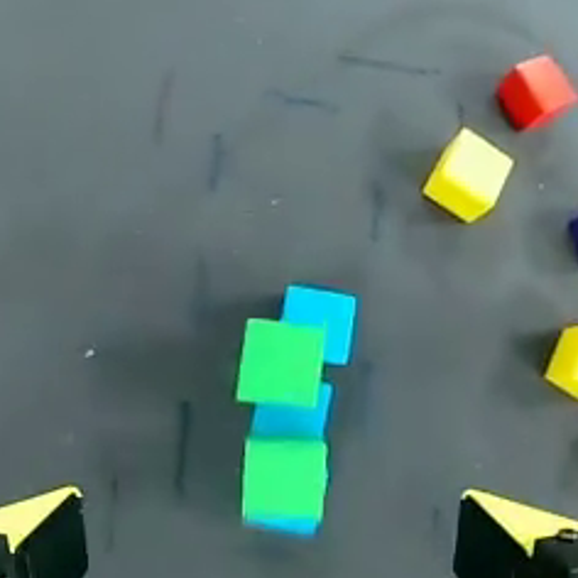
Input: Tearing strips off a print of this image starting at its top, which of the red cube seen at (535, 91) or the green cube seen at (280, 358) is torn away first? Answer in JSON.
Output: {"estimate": "the red cube"}
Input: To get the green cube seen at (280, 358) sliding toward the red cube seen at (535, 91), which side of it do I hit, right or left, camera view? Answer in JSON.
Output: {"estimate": "left"}
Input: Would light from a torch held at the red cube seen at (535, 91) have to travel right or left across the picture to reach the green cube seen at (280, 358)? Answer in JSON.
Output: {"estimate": "left"}
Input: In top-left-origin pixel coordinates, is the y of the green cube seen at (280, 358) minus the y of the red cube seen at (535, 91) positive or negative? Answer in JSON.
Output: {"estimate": "positive"}
